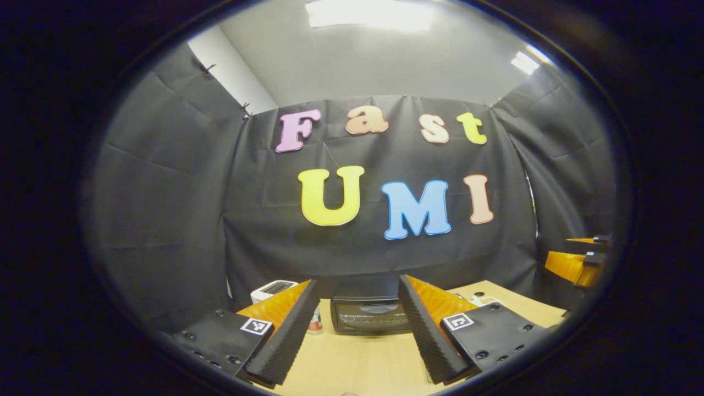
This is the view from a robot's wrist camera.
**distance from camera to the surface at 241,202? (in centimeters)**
93.5 centimeters or so.

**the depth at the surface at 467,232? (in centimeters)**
82.0 centimeters.

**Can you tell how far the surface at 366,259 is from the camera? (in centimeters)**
Roughly 84.0 centimeters.

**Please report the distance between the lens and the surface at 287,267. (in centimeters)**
84.6 centimeters or so.

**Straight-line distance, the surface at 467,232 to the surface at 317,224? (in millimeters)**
Roughly 825 millimeters.

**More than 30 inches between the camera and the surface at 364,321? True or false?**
False

